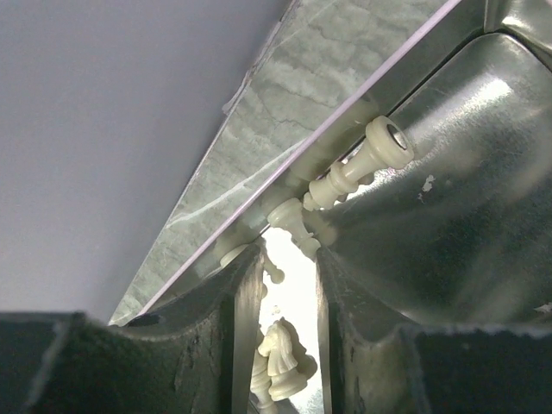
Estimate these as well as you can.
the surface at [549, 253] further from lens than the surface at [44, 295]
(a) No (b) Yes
a
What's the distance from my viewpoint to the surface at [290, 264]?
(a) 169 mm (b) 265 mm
a
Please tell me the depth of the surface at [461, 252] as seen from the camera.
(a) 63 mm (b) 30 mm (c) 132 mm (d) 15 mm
c
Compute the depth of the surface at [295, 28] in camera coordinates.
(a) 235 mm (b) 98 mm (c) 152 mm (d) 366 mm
c
